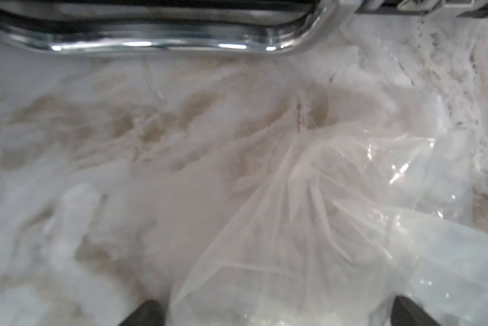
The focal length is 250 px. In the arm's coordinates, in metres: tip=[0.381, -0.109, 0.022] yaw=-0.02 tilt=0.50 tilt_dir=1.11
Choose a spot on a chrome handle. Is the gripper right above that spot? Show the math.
Chrome handle: at (157, 40)
Where the gripper would land: (271, 298)
Gap right in the image ~ -0.042 m
Gap up in the image ~ 0.093 m
Image right, in the arm's axes = (cos(yaw), sin(yaw)) = (cos(-0.02), sin(-0.02)) = (1.000, -0.020)
Image up, in the arm's axes = (-sin(yaw), cos(yaw)) = (0.020, 1.000)
Move = gap right * image right + gap up * image up = -0.042 * (1.000, -0.020) + 0.093 * (0.020, 1.000) = (-0.040, 0.094) m
New position = tip + move = (0.381, -0.109) + (-0.040, 0.094) = (0.341, -0.015) m
Distance to move = sqrt((-0.040)**2 + 0.094**2) = 0.102 m
Lined up (within 0.02 m)? 0.102 >= 0.02, so no
